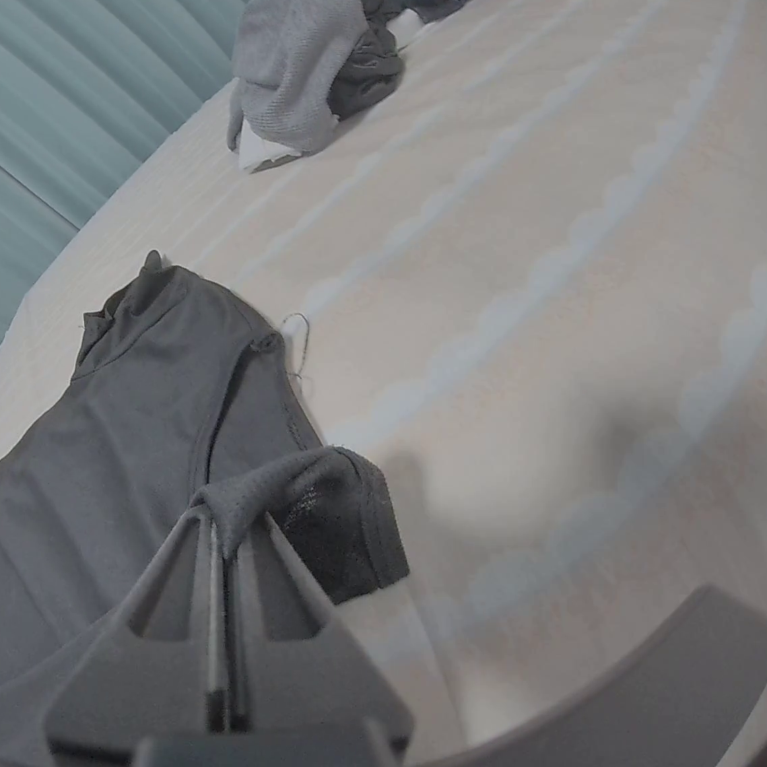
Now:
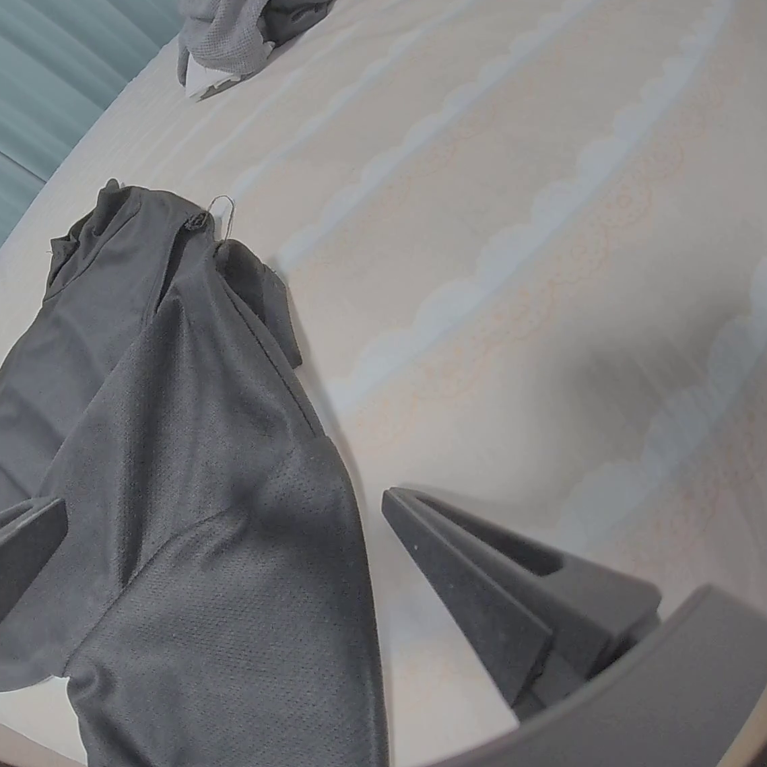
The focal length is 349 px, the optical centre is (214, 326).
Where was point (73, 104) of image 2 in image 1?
[109, 152]
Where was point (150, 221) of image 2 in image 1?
[200, 317]
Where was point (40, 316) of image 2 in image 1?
[67, 396]
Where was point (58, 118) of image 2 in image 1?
[94, 165]
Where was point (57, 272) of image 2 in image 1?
[88, 350]
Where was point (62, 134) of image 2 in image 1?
[98, 182]
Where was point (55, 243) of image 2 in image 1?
[88, 318]
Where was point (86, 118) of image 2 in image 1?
[122, 168]
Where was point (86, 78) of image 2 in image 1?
[123, 126]
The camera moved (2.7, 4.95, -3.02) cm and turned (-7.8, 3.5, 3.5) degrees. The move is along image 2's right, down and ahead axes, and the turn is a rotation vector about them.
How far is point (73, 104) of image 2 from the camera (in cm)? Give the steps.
Match in image 1: (109, 152)
Lens distortion: too large to triangulate
Depth by eye ≈ 127.2 cm
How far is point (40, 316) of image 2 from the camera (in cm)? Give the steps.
Match in image 1: (67, 396)
Lens distortion: too large to triangulate
Depth by eye ≈ 38.1 cm
